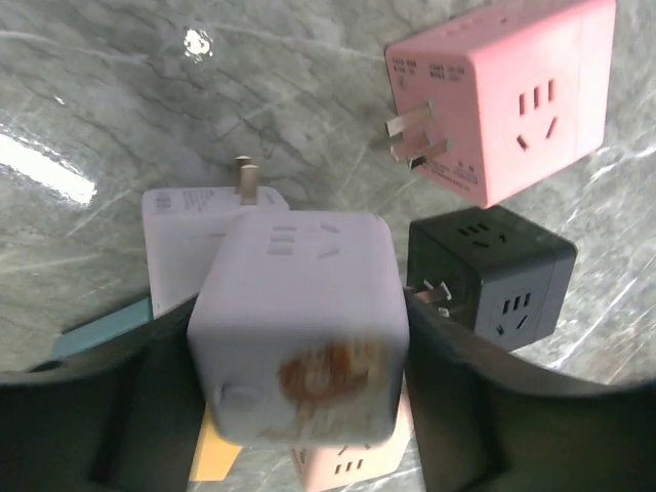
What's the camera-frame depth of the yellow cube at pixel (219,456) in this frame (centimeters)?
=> The depth is 20.6 cm.
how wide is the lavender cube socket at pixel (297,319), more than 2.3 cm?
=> yes
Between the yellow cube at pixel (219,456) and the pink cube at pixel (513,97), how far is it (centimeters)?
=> Roughly 21.1 cm in a straight line.
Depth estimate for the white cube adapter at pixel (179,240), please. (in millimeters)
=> 147 mm or so.
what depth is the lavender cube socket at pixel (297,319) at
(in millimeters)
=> The camera is 97 mm from the lavender cube socket at pixel (297,319).
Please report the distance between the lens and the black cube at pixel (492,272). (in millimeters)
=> It's roughly 177 mm from the lens.
